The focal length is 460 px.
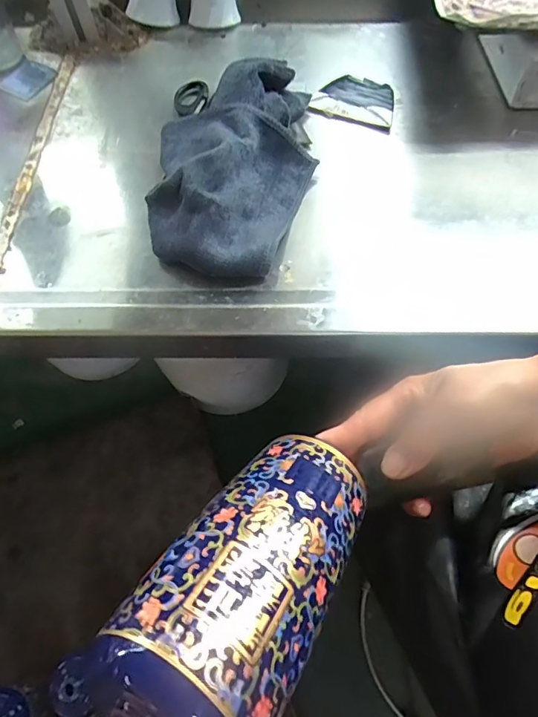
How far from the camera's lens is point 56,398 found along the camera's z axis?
0.891 meters

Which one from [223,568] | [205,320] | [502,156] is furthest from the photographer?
[502,156]

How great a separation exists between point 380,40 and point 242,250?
351 mm

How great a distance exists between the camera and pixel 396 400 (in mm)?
284

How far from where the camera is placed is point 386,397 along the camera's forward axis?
0.944 ft

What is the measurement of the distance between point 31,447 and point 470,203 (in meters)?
0.868

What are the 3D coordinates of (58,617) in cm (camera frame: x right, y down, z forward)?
(-36.9, 45.4, 80.9)

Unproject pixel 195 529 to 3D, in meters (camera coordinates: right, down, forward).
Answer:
(-0.036, 0.084, 0.227)

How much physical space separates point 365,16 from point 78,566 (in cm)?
100.1

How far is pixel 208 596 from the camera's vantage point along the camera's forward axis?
19.1 centimetres

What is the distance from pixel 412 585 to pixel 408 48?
0.578 metres

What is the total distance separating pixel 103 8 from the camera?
20.42 inches

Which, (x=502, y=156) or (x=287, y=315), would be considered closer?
(x=287, y=315)

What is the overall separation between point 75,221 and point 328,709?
2.855 feet

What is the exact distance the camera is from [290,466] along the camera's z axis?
0.261 metres

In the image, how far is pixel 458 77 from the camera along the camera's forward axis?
50.4 cm

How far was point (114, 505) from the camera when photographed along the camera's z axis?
88.6 centimetres

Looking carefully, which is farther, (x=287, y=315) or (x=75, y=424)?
(x=75, y=424)

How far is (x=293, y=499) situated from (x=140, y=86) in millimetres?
478

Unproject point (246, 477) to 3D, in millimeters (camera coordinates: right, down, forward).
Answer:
(-13, 67, 258)

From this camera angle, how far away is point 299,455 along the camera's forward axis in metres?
0.270

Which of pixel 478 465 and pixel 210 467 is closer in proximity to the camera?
pixel 478 465

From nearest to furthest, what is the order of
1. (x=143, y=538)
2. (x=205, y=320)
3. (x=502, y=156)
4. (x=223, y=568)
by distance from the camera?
1. (x=223, y=568)
2. (x=205, y=320)
3. (x=502, y=156)
4. (x=143, y=538)
